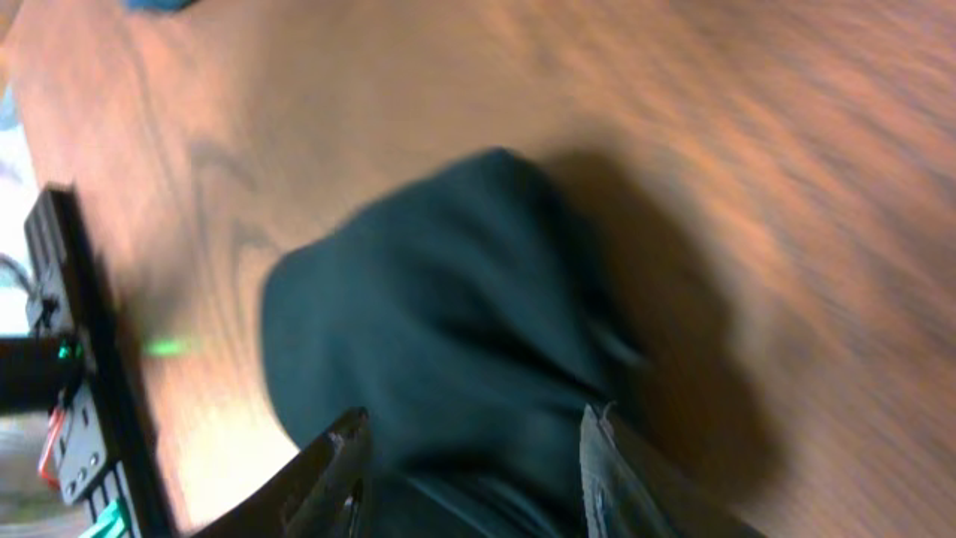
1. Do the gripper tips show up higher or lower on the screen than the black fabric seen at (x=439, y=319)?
In the photo, the gripper tips appear lower than the black fabric seen at (x=439, y=319).
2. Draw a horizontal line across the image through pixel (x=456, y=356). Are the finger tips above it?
No.
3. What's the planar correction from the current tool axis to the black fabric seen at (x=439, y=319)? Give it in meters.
Shift 0.014 meters left and 0.029 meters down.
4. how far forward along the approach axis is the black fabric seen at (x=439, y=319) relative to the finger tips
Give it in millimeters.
Estimated 96 millimeters.
